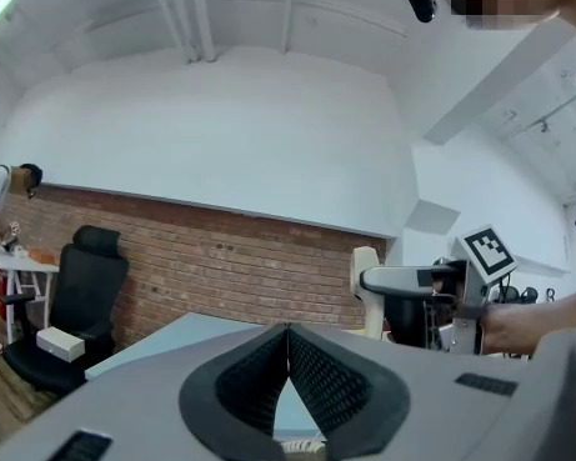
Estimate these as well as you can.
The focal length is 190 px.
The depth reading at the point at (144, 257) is 1080 mm.
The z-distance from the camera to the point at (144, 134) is 1106 mm.
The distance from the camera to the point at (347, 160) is 1235 mm.
